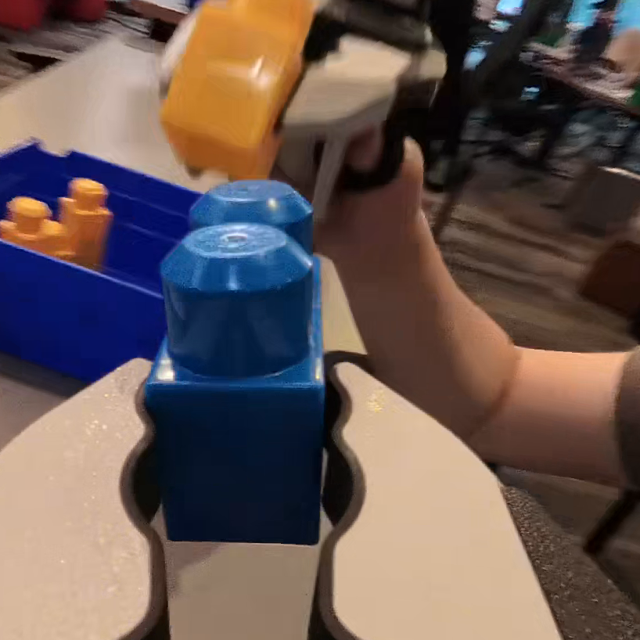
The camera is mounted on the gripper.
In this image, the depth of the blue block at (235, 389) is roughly 10.8 cm.
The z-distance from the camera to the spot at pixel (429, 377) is 47.8 cm.
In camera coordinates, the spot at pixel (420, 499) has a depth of 9.1 cm.
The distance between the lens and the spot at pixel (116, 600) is 6.8 cm.
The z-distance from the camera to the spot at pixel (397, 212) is 35.0 cm.
